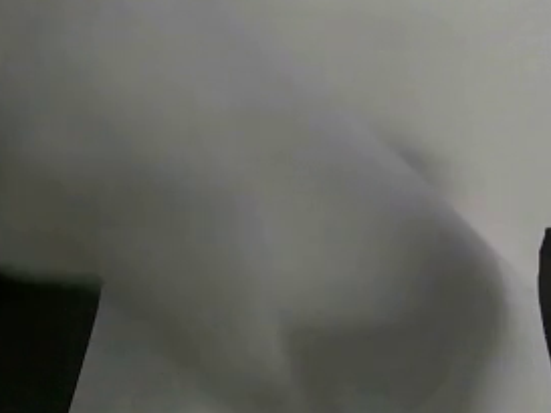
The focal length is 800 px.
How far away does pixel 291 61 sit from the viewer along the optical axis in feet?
0.502

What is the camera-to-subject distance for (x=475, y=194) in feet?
0.597

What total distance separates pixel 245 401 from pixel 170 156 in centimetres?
6.3

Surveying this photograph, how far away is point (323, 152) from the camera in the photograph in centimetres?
16.2

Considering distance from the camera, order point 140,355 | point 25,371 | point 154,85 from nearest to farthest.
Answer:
point 25,371, point 154,85, point 140,355

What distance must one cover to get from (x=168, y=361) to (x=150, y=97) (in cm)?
5.9

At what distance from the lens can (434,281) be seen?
18.2 cm

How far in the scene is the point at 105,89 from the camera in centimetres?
14.1

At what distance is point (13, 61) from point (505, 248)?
0.397ft

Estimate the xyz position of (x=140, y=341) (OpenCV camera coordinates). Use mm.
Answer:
(-27, 28, 167)

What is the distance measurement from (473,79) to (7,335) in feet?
0.350

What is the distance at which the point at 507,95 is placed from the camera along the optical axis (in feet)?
0.570

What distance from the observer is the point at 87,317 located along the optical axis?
0.151m

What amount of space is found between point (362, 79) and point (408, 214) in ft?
0.109

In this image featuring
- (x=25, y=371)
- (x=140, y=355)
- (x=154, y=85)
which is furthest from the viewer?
(x=140, y=355)

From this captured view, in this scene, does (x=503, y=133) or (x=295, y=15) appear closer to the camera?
(x=295, y=15)

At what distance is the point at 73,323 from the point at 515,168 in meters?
0.104

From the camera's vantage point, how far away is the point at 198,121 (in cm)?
15.0

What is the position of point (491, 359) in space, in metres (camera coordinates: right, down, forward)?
(0.055, 0.039, 0.199)

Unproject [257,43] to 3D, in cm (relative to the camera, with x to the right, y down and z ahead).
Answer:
(-0.3, -3.1, 14.9)

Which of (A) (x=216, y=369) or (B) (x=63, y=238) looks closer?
(B) (x=63, y=238)

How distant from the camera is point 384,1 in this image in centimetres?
15.4

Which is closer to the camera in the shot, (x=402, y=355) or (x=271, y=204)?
(x=271, y=204)
